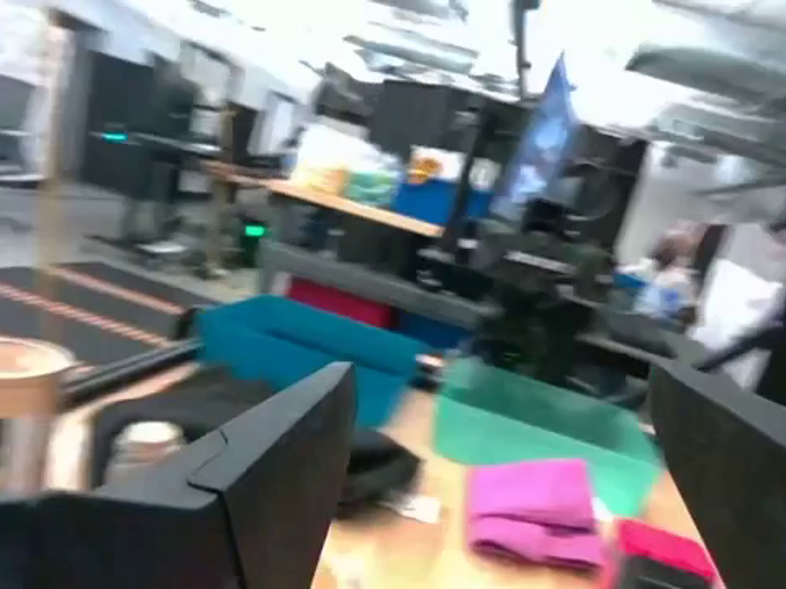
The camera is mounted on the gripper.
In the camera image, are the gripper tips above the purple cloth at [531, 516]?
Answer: Yep.
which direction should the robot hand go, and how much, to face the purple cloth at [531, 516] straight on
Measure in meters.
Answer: Approximately 0.062m right and 0.278m down.
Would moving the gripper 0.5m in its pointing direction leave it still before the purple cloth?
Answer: nope
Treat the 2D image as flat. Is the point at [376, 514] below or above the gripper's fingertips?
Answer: The point at [376, 514] appears below the gripper's fingertips in the 2D image.
